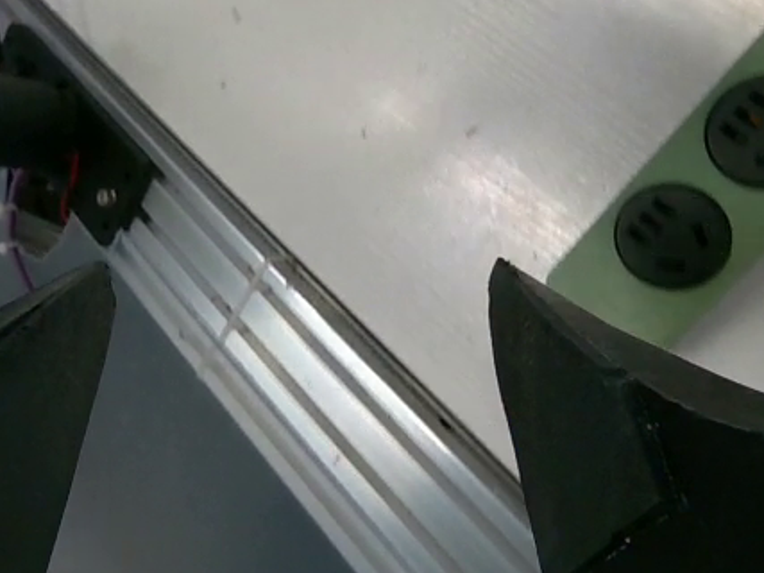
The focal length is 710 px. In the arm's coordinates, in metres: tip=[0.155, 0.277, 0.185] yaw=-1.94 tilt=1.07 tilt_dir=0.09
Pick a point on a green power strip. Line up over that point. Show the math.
Green power strip: pixel (591, 276)
Where the gripper would land: (559, 252)
Error right in the picture ≈ 0.012 m
Error up in the picture ≈ -0.008 m
Picture right, in the arm's axes = (cos(yaw), sin(yaw)) = (cos(-1.94), sin(-1.94)) = (-0.361, -0.933)
Picture up, in the arm's axes = (-sin(yaw), cos(yaw)) = (0.933, -0.361)
Move = error right × picture right + error up × picture up = 0.012 × (-0.361, -0.933) + (-0.008) × (0.933, -0.361) = (-0.012, -0.008) m
Goal = tip + move = (0.155, 0.277) + (-0.012, -0.008) = (0.143, 0.269) m
Length of the move = √((-0.012)² + (-0.008)²) = 0.014 m
Lined up to begin with (within 0.02 m)? 0.014 < 0.02, so yes
